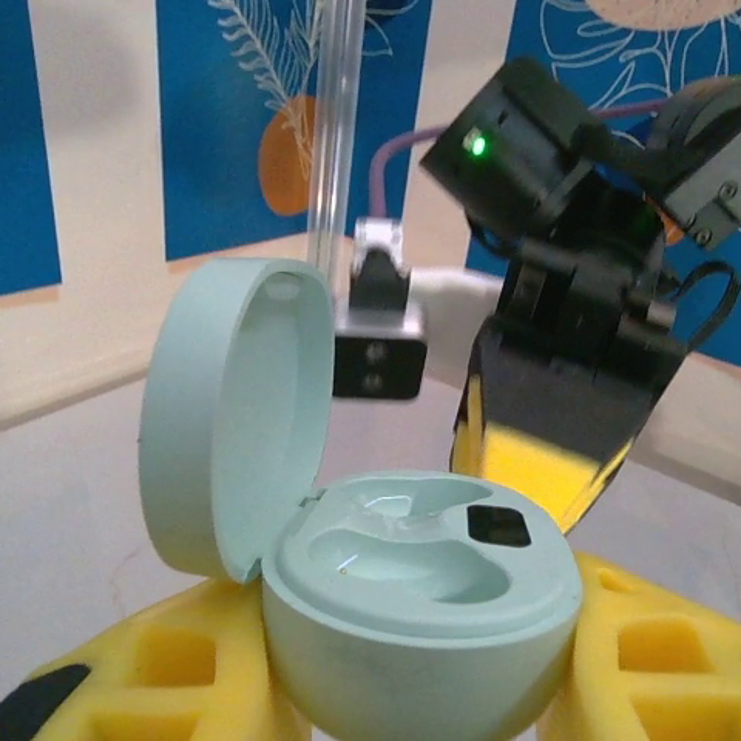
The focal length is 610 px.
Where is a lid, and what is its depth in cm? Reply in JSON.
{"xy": [236, 400], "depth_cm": 8.2}
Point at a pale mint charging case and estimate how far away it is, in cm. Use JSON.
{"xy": [411, 629], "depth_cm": 5.8}
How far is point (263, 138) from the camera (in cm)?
77.7
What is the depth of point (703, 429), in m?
0.73
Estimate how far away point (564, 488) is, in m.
0.17
